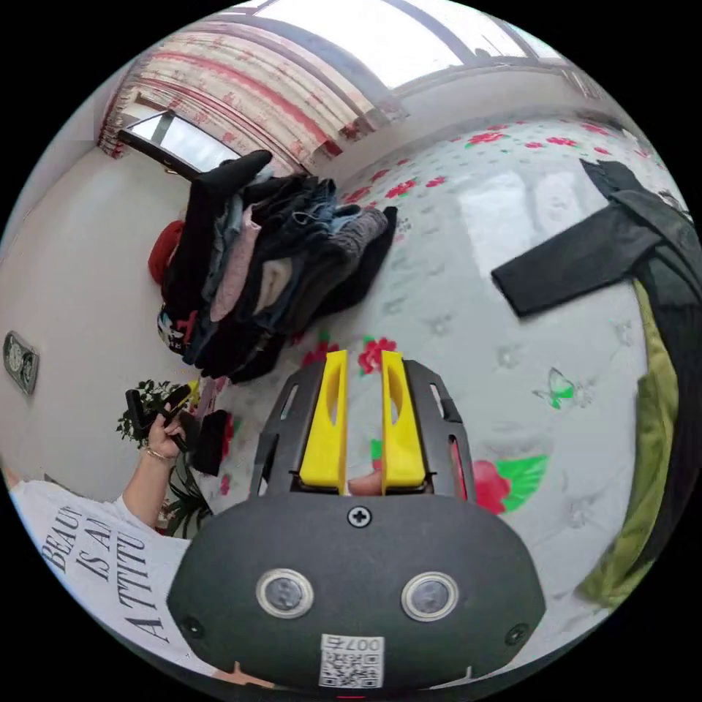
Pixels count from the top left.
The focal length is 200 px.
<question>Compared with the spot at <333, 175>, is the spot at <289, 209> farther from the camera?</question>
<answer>No</answer>
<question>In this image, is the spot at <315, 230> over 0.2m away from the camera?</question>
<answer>Yes</answer>
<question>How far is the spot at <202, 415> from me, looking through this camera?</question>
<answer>1.021m</answer>
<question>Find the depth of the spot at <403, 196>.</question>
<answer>0.676m</answer>
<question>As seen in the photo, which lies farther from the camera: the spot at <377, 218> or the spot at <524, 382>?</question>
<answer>The spot at <377, 218></answer>
